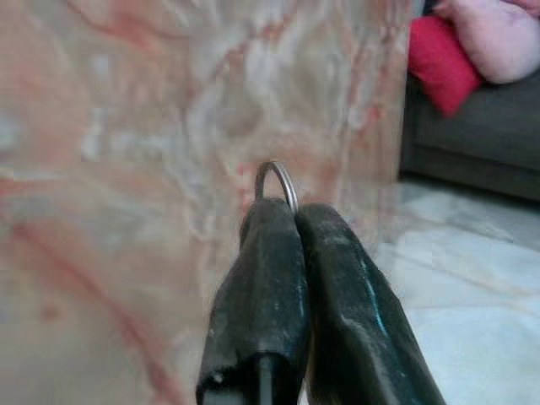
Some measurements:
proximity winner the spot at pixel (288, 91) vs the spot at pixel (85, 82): spot at pixel (85, 82)
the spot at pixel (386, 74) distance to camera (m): 0.595
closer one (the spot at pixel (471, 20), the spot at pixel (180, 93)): spot at pixel (180, 93)
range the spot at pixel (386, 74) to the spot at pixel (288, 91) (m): 0.334
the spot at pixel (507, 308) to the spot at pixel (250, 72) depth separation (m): 0.634
